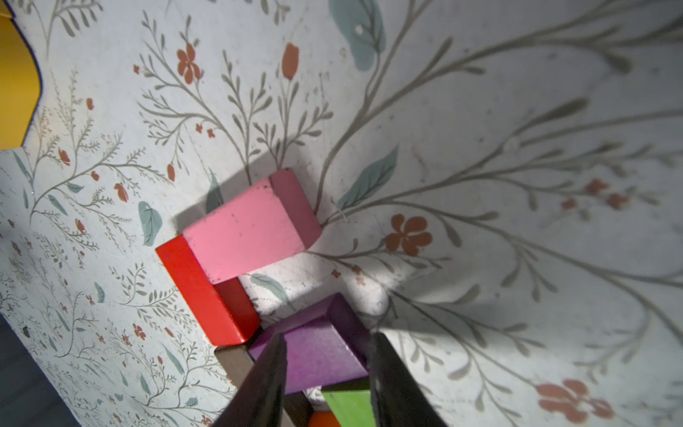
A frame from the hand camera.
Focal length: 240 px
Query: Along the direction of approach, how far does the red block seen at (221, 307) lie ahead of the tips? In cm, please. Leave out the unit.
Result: 2.4
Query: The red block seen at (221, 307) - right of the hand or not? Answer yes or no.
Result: No
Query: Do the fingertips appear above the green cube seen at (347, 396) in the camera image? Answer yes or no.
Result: Yes
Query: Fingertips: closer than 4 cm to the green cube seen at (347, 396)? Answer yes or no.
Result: Yes
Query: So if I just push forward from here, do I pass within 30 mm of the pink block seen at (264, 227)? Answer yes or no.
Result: No
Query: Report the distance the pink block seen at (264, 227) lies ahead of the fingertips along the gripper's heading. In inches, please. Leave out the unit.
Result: 0.6
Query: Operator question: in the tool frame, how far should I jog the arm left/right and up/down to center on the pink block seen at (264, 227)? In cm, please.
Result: left 2.6, up 4.2
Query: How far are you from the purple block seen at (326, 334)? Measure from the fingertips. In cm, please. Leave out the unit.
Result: 0.5
